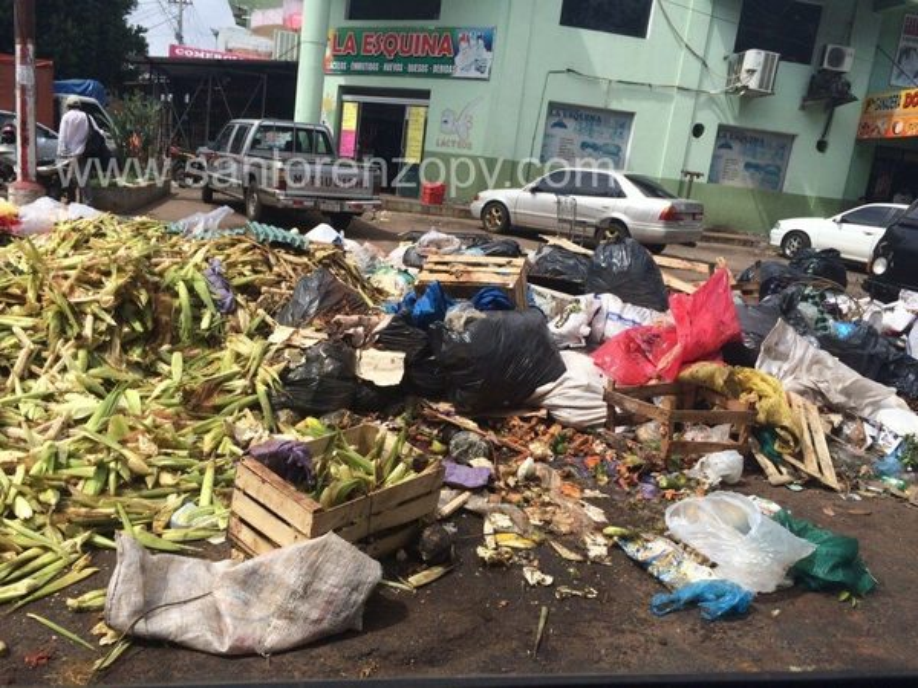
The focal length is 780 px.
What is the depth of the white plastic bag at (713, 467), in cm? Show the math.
Edge pixels: (689, 471), (744, 467)
Real span ≈ 34.5 cm
Span in pixels = sqrt((744 - 689)^2 + (471 - 467)^2) = 55 px
Distance = focal length * real span / span in pixels = 780 * 34.5 / 55 = 489.3 cm
